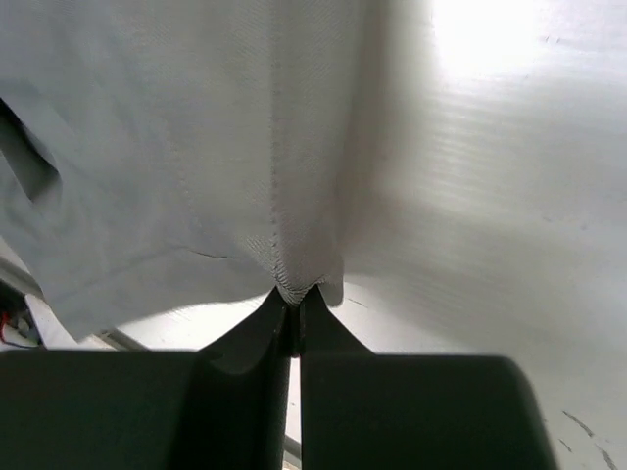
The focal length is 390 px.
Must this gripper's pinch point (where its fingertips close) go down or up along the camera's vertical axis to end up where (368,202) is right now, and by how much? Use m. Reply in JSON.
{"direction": "up", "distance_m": 0.034}

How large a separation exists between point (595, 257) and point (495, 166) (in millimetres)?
49

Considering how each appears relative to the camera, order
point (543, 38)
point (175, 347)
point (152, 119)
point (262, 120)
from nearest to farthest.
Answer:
point (543, 38), point (262, 120), point (152, 119), point (175, 347)

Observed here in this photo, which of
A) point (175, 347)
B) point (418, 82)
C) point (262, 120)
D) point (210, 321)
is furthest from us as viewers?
point (175, 347)

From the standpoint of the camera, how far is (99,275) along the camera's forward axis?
0.285 m

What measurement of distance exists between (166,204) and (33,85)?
0.118 metres

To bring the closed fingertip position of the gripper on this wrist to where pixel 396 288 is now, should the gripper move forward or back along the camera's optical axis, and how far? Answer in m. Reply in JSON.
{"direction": "forward", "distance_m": 0.039}

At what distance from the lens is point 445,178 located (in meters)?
0.153

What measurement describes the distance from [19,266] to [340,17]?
46.9cm

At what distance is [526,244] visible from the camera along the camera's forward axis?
14.8 centimetres

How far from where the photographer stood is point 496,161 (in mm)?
140

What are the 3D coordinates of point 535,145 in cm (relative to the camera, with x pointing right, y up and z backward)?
(7.7, 3.3, -13.2)

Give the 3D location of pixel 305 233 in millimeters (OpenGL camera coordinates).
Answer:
(-3, 3, -140)

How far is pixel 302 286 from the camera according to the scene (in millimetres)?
128

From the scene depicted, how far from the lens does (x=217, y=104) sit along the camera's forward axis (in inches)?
6.78

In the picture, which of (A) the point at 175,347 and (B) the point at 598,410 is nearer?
(B) the point at 598,410

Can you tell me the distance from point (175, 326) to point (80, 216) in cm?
11.0

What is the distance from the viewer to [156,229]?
23.5 cm

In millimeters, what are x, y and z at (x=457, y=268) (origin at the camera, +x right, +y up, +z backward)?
(63, -12, -168)

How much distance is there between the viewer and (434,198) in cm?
15.9

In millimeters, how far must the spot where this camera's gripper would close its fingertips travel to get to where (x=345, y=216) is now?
49

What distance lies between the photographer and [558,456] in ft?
0.607

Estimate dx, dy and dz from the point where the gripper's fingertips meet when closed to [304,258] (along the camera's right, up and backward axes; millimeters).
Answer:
(3, 11, 15)

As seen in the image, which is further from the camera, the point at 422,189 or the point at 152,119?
the point at 152,119

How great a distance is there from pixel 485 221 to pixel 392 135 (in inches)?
2.00

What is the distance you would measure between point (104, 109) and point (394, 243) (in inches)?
6.91

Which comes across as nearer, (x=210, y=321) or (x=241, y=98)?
(x=241, y=98)
